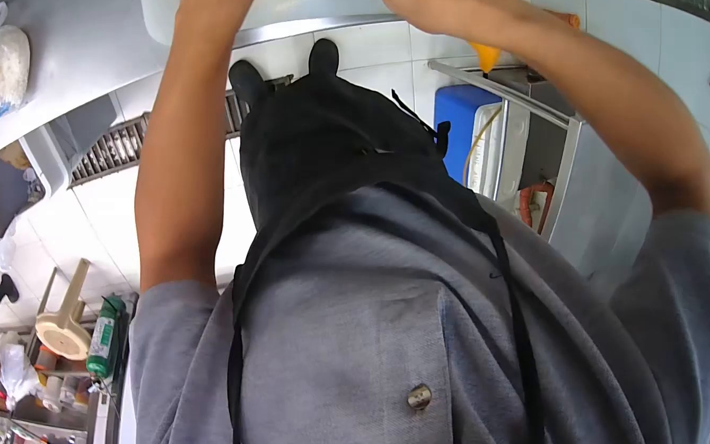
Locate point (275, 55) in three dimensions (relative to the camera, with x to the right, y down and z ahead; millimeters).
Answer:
(-277, -611, 1058)

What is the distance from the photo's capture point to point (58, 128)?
568 millimetres

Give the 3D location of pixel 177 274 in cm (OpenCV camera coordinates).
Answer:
(-14.4, 4.5, 23.7)

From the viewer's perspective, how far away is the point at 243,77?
106.7 cm

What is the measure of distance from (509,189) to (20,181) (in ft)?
5.843

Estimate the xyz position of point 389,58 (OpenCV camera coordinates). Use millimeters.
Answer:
(159, -660, 1206)

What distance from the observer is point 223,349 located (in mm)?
194

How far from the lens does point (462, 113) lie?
4.127 ft

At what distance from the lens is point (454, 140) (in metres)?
1.320

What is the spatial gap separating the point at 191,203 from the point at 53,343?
167.7 centimetres

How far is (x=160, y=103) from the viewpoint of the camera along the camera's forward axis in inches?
7.41

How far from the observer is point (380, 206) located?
0.863ft

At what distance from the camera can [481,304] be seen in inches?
6.47

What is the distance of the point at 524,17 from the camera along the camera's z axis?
0.164 meters

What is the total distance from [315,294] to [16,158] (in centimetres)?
90.1

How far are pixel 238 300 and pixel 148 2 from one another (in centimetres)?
31.5
